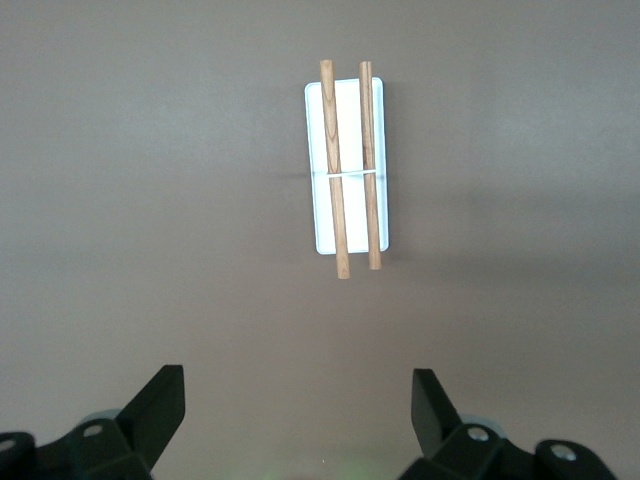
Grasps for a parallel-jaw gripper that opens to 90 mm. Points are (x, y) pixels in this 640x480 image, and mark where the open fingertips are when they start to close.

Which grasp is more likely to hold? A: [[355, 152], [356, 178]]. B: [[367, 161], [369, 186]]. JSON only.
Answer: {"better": "A", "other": "too_narrow"}

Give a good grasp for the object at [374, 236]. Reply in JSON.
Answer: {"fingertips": [[320, 175], [382, 170]]}

